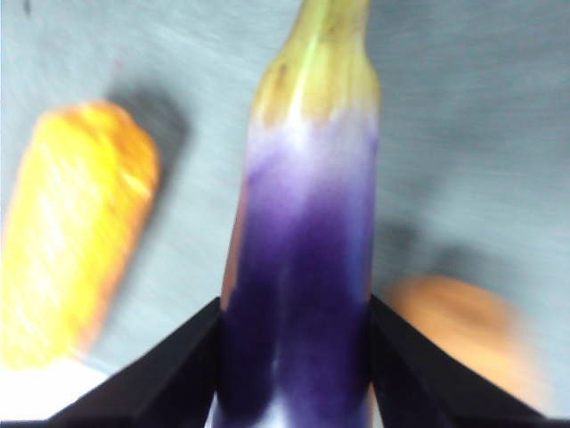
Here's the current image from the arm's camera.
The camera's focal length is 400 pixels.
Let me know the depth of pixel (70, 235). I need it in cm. about 15.0 centimeters
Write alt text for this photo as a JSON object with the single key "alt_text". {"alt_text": "Close-up from a gripper camera of a long object with a yellowish top and dark purple body between two black fingers, with blurry orange objects on a gray surface."}
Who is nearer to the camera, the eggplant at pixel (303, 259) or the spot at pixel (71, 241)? the eggplant
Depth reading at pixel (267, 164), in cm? about 8.9 centimeters
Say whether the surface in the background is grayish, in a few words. Yes, it's grayish.
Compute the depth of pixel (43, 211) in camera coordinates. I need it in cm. about 14.6 centimeters
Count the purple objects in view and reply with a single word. One
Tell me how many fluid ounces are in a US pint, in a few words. 16 fluid ounces
